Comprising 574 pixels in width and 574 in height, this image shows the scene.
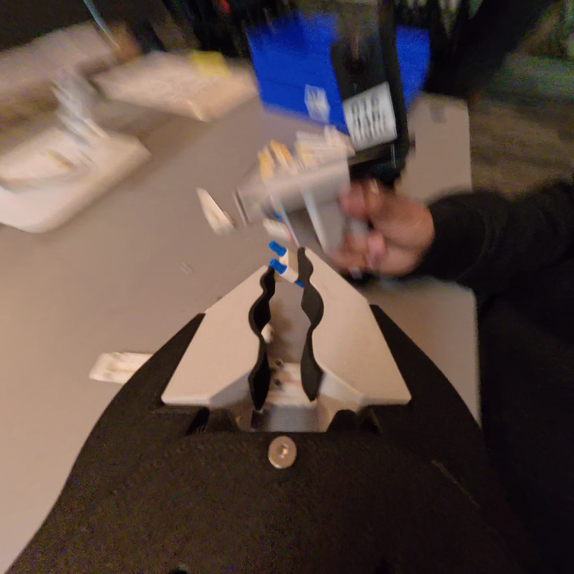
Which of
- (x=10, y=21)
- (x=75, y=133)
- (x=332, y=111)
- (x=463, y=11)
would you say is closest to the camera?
(x=10, y=21)

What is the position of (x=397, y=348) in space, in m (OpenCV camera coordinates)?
(0.036, 0.020, 0.079)

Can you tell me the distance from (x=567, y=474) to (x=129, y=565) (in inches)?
10.70

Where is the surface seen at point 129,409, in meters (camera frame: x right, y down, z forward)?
(-0.040, 0.031, 0.061)

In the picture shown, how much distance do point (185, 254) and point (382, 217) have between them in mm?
226

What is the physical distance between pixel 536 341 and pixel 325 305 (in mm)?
256

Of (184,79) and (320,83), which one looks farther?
(184,79)

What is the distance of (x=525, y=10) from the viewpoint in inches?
60.57

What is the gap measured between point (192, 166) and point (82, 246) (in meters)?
0.202

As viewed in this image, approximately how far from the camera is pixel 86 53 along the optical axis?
274 millimetres

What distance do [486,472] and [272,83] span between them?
61.4 cm

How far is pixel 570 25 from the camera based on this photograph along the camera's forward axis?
2.838 meters

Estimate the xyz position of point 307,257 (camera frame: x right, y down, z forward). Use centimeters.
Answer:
(1.1, -1.5, 12.5)

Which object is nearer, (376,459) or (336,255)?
(376,459)

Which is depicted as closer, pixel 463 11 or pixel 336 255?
pixel 336 255

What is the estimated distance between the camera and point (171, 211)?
1.096 ft

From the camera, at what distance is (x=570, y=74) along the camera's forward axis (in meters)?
2.692

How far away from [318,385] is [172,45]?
3.633 meters

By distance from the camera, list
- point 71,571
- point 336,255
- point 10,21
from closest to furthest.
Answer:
point 71,571
point 336,255
point 10,21

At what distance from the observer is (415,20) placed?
1439 millimetres

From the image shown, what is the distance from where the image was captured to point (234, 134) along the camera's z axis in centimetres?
45.4

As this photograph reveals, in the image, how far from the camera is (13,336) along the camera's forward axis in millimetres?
232

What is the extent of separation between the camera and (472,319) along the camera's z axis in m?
0.257
